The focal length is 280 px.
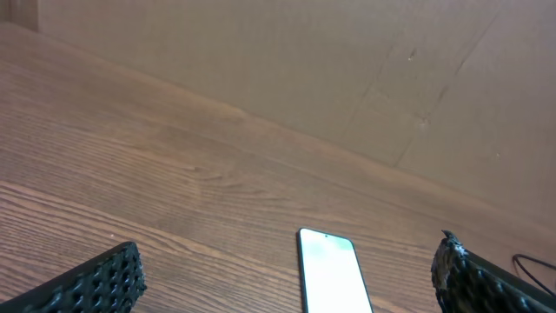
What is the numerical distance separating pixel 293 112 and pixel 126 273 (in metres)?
0.547

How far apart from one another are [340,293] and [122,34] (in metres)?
0.603

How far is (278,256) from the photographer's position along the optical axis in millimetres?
315

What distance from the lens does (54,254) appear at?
0.232 m

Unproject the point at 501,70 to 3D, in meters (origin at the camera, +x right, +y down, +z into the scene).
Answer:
(0.438, -0.169, 0.548)

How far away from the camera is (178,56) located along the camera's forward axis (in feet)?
1.877

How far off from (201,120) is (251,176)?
0.160 m

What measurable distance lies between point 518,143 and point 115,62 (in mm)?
878

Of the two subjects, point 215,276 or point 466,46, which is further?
point 466,46

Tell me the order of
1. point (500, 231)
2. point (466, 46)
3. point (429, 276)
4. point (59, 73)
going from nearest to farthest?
point (429, 276) < point (59, 73) < point (466, 46) < point (500, 231)

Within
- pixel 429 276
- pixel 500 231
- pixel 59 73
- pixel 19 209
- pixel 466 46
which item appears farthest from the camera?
pixel 500 231

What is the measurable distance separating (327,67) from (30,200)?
500 millimetres

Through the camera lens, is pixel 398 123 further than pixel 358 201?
Yes

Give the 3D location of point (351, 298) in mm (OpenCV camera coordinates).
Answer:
(77, 149, 295)

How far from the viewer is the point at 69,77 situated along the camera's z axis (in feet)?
1.529

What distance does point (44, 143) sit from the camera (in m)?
0.329

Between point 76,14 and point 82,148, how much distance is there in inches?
14.62

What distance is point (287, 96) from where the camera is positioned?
596 mm

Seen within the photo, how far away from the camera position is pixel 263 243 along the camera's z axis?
323mm

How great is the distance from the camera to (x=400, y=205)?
0.513 metres

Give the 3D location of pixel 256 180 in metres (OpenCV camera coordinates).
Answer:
(-0.032, 0.034, 0.418)

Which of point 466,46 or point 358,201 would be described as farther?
point 466,46

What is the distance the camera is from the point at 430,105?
58.8 cm
